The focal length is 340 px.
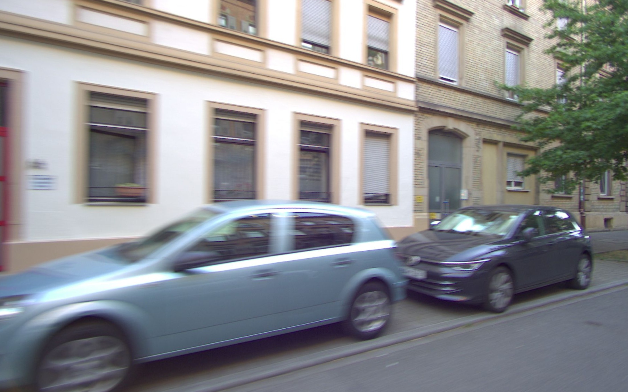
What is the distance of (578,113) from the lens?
30.9ft

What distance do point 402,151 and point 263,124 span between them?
15.1 feet

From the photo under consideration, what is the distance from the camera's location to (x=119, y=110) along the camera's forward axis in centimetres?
708

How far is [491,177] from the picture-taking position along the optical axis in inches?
516

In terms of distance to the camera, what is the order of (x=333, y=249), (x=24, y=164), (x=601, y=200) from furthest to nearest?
(x=601, y=200), (x=24, y=164), (x=333, y=249)

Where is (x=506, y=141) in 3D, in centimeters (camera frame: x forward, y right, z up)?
(1329, 751, 206)

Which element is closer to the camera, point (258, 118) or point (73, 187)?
point (73, 187)

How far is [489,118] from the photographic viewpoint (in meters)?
12.6

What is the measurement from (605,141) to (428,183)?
4.63 metres

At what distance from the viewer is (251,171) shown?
8592mm

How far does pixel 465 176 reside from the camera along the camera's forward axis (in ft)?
39.8

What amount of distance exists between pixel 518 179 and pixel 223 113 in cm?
1251

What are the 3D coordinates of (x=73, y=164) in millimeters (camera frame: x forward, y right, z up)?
(6372, -4443, 566)

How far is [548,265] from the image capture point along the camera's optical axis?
5.40 meters

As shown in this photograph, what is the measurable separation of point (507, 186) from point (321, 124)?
367 inches

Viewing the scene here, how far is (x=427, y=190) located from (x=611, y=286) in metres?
5.76

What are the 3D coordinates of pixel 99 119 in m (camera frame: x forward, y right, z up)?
(7.22, -4.50, 1.55)

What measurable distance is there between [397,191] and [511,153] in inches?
267

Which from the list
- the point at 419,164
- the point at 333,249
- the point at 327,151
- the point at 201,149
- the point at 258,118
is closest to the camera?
the point at 333,249

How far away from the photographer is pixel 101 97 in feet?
22.1

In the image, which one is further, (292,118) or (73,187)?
(292,118)

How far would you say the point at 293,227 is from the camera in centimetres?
343

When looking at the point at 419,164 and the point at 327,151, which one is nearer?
the point at 327,151
